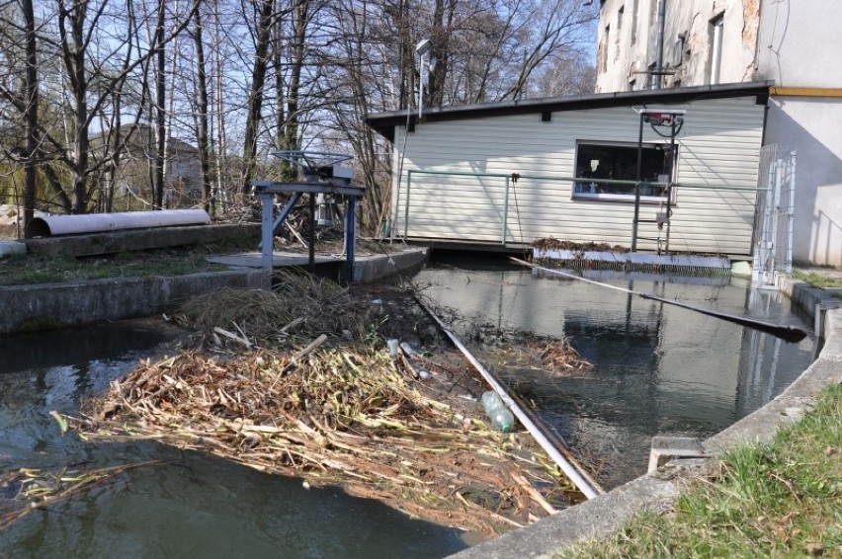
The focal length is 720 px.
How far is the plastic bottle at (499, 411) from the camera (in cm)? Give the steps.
Edge pixels: (482, 392), (511, 430)
True size ≈ 28.8 cm
Size in pixels = √((511 − 482)² + (430 − 392)²) = 48 px
Depth = focal length × true size ÷ size in pixels = 720 × 28.8 ÷ 48 = 432.0 cm
